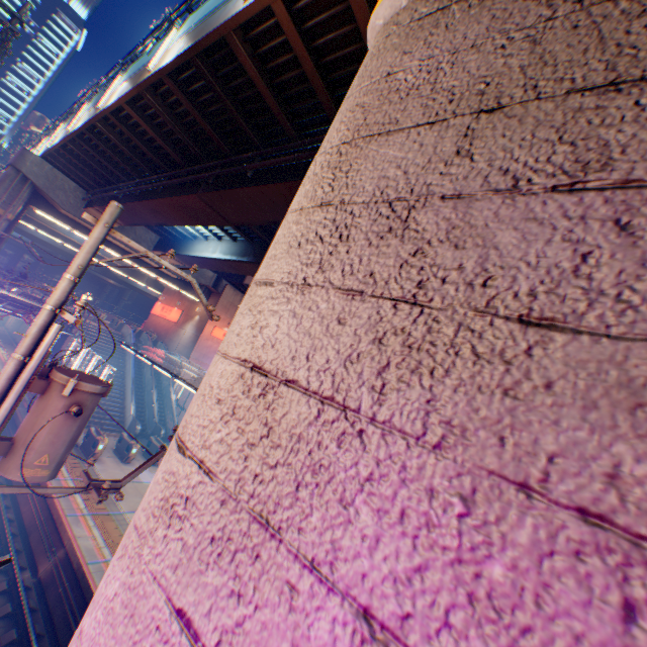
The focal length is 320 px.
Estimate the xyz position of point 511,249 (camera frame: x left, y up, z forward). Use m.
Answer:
(-0.54, 0.21, 0.93)

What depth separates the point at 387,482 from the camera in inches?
33.4

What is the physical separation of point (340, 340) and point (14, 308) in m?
36.2

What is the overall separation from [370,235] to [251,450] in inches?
35.7

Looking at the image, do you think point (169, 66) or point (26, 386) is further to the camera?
point (169, 66)

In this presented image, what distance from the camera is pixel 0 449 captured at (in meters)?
4.79

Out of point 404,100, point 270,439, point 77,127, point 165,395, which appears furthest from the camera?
point 165,395

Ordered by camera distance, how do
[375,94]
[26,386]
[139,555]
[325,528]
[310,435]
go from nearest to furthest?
[325,528] → [310,435] → [139,555] → [375,94] → [26,386]

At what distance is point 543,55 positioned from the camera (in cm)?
115

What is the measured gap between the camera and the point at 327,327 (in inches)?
46.4

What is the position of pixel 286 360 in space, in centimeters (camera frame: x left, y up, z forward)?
(14, -14, 122)

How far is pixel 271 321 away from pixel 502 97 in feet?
3.95

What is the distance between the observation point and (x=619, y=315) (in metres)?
0.73

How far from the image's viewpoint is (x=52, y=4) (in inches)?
2879

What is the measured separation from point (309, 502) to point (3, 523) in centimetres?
1896

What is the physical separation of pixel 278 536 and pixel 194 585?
0.36 m

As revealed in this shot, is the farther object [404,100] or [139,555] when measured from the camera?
[404,100]

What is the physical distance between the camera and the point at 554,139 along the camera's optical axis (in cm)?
100

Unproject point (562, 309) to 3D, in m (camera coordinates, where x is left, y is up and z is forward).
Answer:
(-0.59, 0.03, 0.79)

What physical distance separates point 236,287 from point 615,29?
36421 millimetres

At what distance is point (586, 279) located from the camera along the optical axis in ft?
2.60

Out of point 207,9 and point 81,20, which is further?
point 81,20

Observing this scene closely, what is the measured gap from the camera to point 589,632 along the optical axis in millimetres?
569
